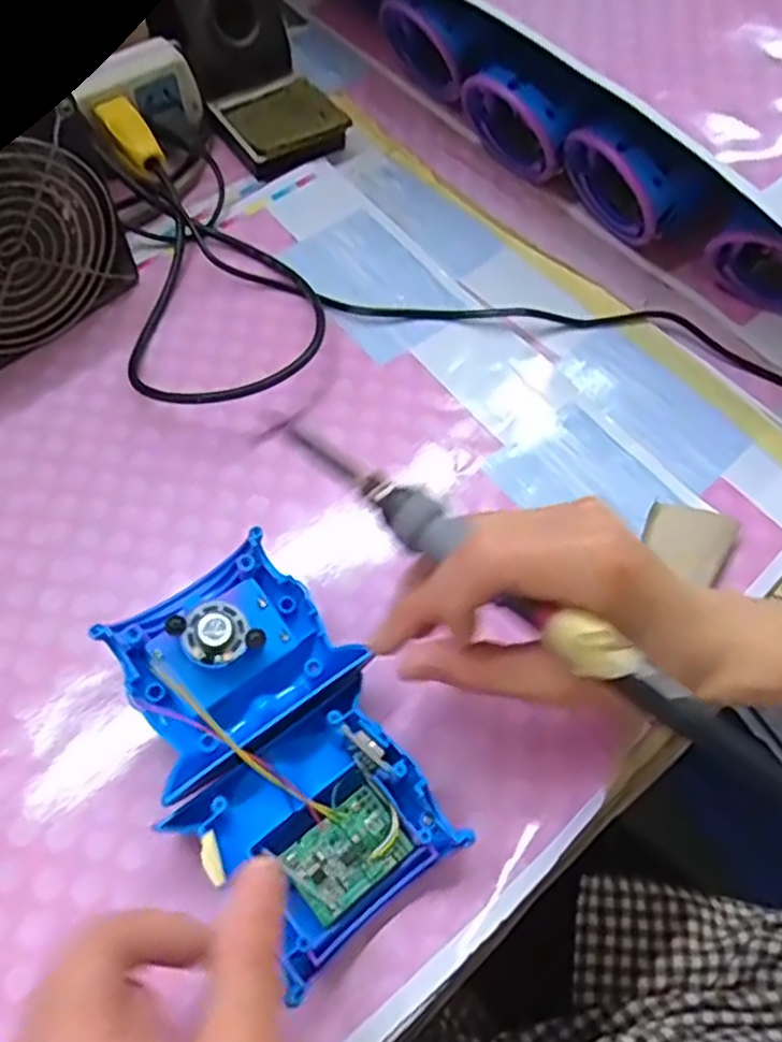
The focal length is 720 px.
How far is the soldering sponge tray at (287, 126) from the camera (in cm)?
48.9
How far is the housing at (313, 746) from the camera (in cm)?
28.7
